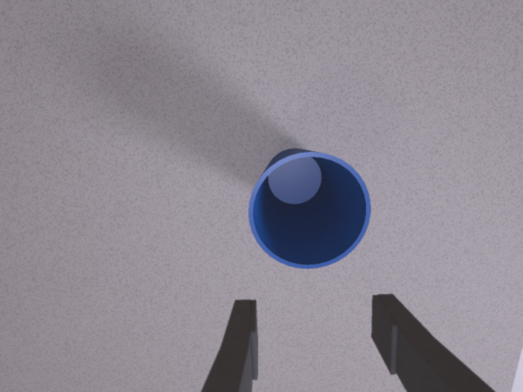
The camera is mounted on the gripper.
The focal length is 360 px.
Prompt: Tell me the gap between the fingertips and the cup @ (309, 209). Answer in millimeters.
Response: about 209 millimeters

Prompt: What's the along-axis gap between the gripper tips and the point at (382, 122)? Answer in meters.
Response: about 0.226 meters

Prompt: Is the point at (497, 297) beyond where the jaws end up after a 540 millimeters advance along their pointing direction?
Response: no

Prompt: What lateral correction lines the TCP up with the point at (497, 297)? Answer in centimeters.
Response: right by 23.0 centimeters

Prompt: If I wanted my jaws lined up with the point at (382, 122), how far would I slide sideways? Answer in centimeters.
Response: right by 9.4 centimeters

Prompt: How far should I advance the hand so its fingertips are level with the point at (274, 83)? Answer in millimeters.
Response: about 225 millimeters

